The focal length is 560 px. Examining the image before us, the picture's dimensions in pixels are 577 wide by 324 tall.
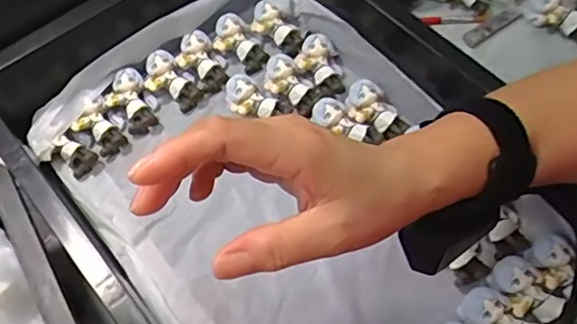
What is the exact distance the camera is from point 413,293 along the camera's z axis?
1.356 ft

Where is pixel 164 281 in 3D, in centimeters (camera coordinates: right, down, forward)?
(-9.4, 9.1, 41.8)

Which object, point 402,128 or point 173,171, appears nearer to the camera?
point 173,171

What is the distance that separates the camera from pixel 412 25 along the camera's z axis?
0.426 metres

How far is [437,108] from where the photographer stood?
43.9 centimetres

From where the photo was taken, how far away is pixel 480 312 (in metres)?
0.378

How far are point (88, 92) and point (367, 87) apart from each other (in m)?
0.237

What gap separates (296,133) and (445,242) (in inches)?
5.13

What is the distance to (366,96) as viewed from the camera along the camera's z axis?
466 mm

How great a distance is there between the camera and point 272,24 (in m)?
0.510

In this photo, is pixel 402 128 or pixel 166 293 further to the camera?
pixel 402 128

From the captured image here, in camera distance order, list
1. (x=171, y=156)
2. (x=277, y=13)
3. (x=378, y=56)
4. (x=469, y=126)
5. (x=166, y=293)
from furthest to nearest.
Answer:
(x=277, y=13) > (x=378, y=56) > (x=166, y=293) > (x=469, y=126) > (x=171, y=156)

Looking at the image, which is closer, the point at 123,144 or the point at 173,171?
the point at 173,171

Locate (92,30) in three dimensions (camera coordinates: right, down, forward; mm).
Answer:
(-182, -123, 513)

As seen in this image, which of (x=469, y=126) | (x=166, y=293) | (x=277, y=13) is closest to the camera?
(x=469, y=126)

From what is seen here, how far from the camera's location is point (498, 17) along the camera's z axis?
50.8cm

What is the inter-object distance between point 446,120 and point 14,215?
0.906ft

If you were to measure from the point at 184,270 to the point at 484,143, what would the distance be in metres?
0.237

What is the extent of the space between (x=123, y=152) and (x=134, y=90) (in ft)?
0.182

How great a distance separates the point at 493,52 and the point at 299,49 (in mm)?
171

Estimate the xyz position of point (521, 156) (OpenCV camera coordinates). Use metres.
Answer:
(0.124, -0.003, 0.306)

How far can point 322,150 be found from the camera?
25.8 cm

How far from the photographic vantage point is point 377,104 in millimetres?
465
